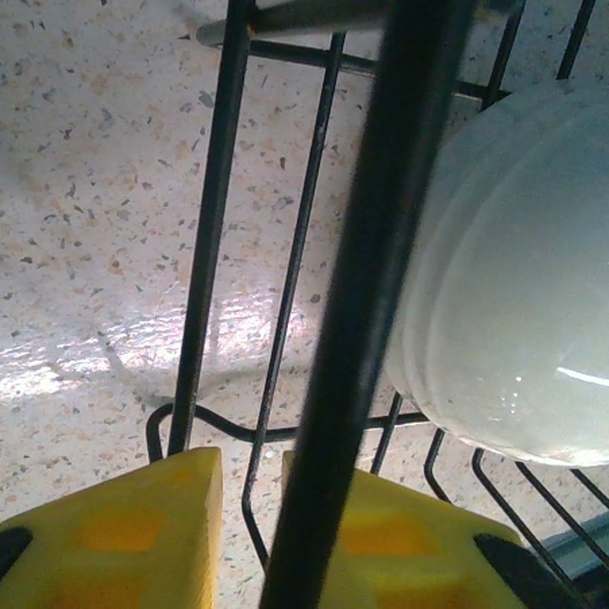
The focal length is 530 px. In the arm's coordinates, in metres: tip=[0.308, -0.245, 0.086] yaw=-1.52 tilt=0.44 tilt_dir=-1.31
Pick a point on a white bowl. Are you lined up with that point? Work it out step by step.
White bowl: pixel (534, 338)
Going straight down, the gripper lands at: (148, 315)
Gap right in the image ≈ 0.070 m
Gap up in the image ≈ 0.011 m, ignoring height (the point only appears below the landing spot because of the viewpoint)
Image right, in the arm's axes = (cos(yaw), sin(yaw)) = (cos(-1.52), sin(-1.52)) = (0.051, -0.999)
Image up, in the arm's axes = (-sin(yaw), cos(yaw)) = (0.999, 0.051)
Move = gap right × image right + gap up × image up = 0.070 × (0.051, -0.999) + 0.011 × (0.999, 0.051) = (0.015, -0.069) m
Target = tip + move = (0.308, -0.245) + (0.015, -0.069) = (0.323, -0.314) m
Length of the move = √(0.015² + (-0.069)²) = 0.071 m
Lined up (within 0.02 m)? 0.071 ≥ 0.02, so no
